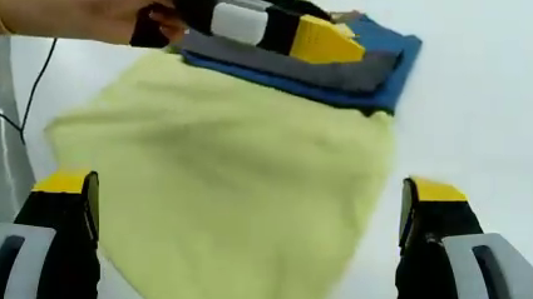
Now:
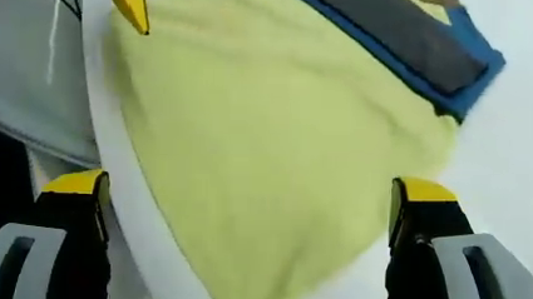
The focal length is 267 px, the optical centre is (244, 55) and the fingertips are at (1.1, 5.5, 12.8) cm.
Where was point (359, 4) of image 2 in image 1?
[261, 54]
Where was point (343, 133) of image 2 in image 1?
[278, 169]
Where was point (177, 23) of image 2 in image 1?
[108, 123]
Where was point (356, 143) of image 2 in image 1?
[294, 173]
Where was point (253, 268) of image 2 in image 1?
out of view
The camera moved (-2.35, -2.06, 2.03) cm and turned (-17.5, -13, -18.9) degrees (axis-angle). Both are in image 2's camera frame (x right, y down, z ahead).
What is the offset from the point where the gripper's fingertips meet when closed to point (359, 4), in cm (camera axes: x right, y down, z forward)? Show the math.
In image 1: (261, 54)
Lens distortion: too large to triangulate
Estimated depth ≈ 29.6 cm
Right of the camera ≈ 13.8 cm
Down from the camera ≈ -6.2 cm
From the fingertips = (right, down, depth) - fingertips = (13.8, -6.2, 29.6) - (1.1, 5.5, 12.8) = (12.7, -11.7, 16.8) cm
If I closed now, would that point be between the fingertips? no
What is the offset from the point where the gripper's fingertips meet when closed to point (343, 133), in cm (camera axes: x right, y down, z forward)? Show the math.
In image 1: (278, 169)
Lens distortion: small
With the camera's turn undone = (278, 169) rotated by (17.5, 13, 18.9) degrees = (311, 99)
Parallax in y = 99 - 133 = -34 px
Pixels from centre = 99 - 55 = 44 px
Depth = (focal length · move down - pixels from centre · move ahead) / parallax = (267 · (-2.06) - 44 · 2.03) / (-34) = (-550.02 - 89.32) / (-34) = -639.34 / (-34) = 18.8 cm
Right of the camera ≈ 7.5 cm
Down from the camera ≈ 5.9 cm
From the fingertips = (right, down, depth) - fingertips = (7.5, 5.9, 18.8) - (1.1, 5.5, 12.8) = (6.4, 0.4, 6.0) cm
If I closed now, would that point be between the fingertips? no
